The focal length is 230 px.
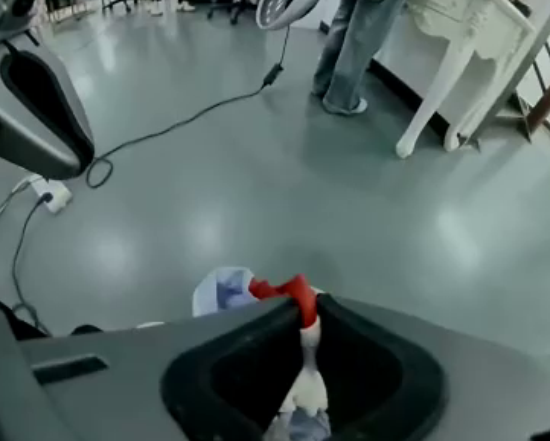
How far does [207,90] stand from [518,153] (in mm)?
2135

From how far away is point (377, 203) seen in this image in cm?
75.2

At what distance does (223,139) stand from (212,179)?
0.204 metres

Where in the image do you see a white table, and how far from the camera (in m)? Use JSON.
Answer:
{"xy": [471, 25], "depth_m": 0.402}

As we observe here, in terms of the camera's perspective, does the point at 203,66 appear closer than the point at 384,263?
No

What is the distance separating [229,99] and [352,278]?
0.946m

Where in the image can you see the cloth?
[229, 292]

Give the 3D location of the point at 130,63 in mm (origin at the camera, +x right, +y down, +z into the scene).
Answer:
(-990, -961, 1198)

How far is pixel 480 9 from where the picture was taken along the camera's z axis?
1.147 ft

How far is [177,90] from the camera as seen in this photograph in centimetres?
103.8

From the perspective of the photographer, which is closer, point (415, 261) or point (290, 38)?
point (415, 261)

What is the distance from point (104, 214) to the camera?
0.675m

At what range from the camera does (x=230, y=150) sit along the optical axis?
2.758 feet

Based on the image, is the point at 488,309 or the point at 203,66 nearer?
the point at 488,309

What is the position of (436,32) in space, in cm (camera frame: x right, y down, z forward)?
(55.8, -65.8, 52.0)

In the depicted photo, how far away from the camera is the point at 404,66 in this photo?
108.1 centimetres

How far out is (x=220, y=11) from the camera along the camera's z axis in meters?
1.933

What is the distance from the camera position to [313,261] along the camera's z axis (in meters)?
0.636

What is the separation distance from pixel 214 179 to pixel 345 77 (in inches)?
26.61
